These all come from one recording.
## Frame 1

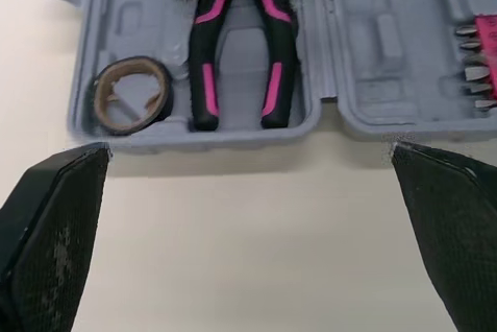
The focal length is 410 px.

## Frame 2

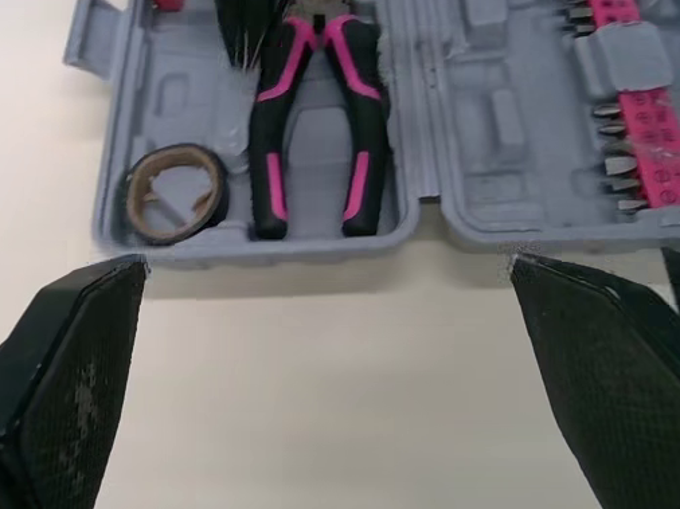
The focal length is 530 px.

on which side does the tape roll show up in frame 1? Left
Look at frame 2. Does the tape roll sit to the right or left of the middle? Left
